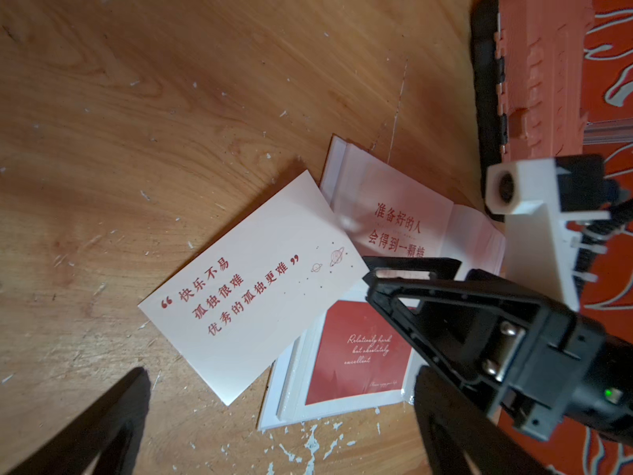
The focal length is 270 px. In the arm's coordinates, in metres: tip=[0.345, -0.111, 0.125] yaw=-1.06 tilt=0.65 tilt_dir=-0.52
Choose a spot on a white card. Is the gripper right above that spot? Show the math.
White card: at (228, 322)
Where the gripper would land: (198, 289)
Offset right in the picture ~ 0.020 m
Offset up in the picture ~ -0.028 m
Picture right, in the arm's axes = (cos(yaw), sin(yaw)) = (cos(-1.06), sin(-1.06)) = (0.489, -0.872)
Picture up, in the arm's axes = (-sin(yaw), cos(yaw)) = (0.872, 0.489)
Move = offset right * picture right + offset up * picture up = 0.020 * (0.489, -0.872) + (-0.028) * (0.872, 0.489) = (-0.015, -0.031) m
New position = tip + move = (0.345, -0.111) + (-0.015, -0.031) = (0.330, -0.142) m
Distance to move = sqrt((-0.015)**2 + (-0.031)**2) = 0.034 m
Lined up (within 0.02 m)? 0.034 >= 0.02, so no
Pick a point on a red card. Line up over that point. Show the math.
Red card: at (362, 357)
Where the gripper would land: (198, 289)
Offset right in the picture ~ 0.160 m
Offset up in the picture ~ -0.099 m
Picture right, in the arm's axes = (cos(yaw), sin(yaw)) = (cos(-1.06), sin(-1.06)) = (0.489, -0.872)
Picture up, in the arm's axes = (-sin(yaw), cos(yaw)) = (0.872, 0.489)
Move = offset right * picture right + offset up * picture up = 0.160 * (0.489, -0.872) + (-0.099) * (0.872, 0.489) = (-0.008, -0.188) m
New position = tip + move = (0.345, -0.111) + (-0.008, -0.188) = (0.337, -0.299) m
Distance to move = sqrt((-0.008)**2 + (-0.188)**2) = 0.188 m
Lined up before the move (within 0.02 m)? 0.188 >= 0.02, so no
